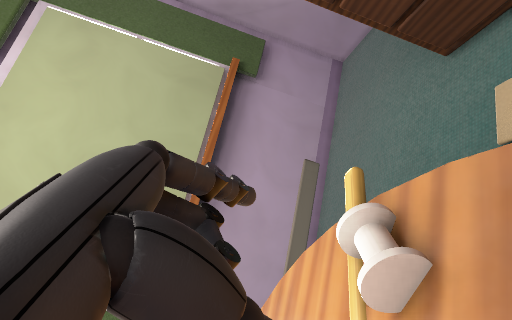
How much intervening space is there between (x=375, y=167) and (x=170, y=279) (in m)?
1.82

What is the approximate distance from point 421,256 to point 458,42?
1488mm

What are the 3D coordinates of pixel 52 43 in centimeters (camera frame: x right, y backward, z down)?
(-124.5, -210.1, -71.3)

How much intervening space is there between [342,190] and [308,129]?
59.1cm

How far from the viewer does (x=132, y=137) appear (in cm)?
205.1

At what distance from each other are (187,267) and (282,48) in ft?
8.92

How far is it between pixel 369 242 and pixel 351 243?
0.02 metres

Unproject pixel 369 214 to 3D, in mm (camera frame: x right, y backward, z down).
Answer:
(77, -234, 37)

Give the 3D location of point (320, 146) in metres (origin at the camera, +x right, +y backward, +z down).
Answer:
(0.461, -2.455, -0.097)

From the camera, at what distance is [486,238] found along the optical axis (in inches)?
6.49

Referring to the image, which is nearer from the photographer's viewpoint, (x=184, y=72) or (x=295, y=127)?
(x=184, y=72)

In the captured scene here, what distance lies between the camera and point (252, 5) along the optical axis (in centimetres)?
241.1

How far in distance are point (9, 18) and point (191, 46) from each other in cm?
108.5

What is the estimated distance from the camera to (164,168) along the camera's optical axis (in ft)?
0.37

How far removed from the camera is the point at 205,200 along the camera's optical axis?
153mm

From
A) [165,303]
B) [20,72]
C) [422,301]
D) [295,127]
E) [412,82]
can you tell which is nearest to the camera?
[165,303]

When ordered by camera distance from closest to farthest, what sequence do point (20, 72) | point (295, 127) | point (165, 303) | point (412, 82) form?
point (165, 303)
point (412, 82)
point (20, 72)
point (295, 127)

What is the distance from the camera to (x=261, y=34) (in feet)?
8.63

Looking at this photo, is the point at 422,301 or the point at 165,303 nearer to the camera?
the point at 165,303

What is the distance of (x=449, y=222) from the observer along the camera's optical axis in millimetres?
190

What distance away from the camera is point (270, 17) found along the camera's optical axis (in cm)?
247.8

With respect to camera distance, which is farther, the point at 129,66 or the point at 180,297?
the point at 129,66

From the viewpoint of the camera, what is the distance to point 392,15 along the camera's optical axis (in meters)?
1.31
